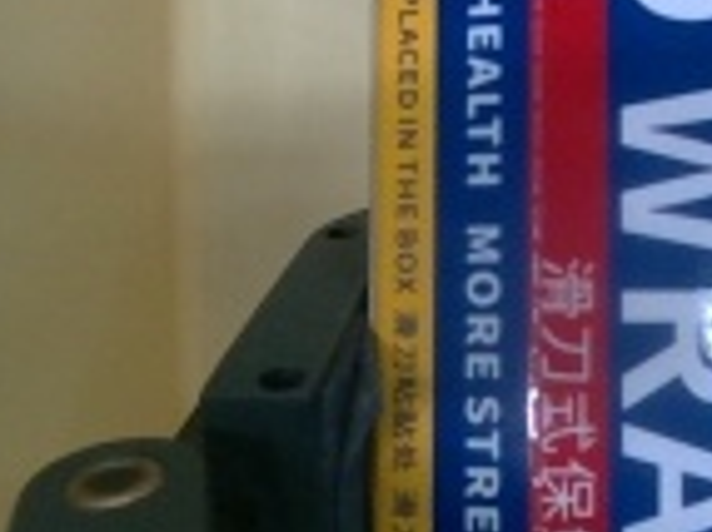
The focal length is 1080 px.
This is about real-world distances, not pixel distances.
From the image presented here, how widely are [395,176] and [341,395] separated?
1.7 centimetres

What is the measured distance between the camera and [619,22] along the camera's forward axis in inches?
3.09

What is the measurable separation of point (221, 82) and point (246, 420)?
192 mm

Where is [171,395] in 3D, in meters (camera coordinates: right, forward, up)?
(-0.040, 0.264, -0.029)

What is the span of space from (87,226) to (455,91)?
5.59 inches

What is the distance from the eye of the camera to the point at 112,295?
0.736ft

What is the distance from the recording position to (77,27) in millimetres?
202

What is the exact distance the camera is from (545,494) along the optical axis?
0.255ft

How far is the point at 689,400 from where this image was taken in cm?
7.6

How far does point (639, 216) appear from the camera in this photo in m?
0.078

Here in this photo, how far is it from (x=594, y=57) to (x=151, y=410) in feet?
0.614

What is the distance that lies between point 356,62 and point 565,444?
189mm

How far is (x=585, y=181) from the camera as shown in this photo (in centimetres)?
7.8

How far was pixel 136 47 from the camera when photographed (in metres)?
0.235

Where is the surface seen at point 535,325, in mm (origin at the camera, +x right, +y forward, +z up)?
(13, 79, -4)

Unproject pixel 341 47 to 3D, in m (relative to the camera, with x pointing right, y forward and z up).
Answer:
(-0.003, 0.255, 0.051)

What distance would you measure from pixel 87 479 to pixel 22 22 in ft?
0.397

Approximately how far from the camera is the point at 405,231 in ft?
0.266
